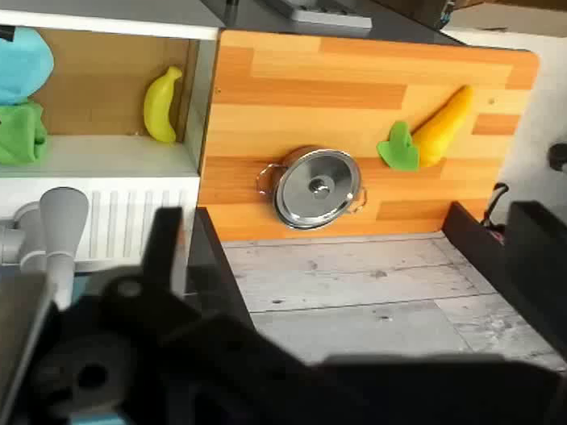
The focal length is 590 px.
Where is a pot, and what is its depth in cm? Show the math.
Position in the image: (313, 189)
Endpoints: (272, 204), (357, 167)
Size in pixels = sqrt((357 - 272)^2 + (204 - 167)^2) = 93 px
Real size ≈ 10.5 cm
Distance from the camera = focal length * real size / size in pixels = 590 * 10.5 / 93 = 66.6 cm
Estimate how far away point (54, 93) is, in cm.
64.1
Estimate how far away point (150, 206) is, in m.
0.631
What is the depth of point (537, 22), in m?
1.038
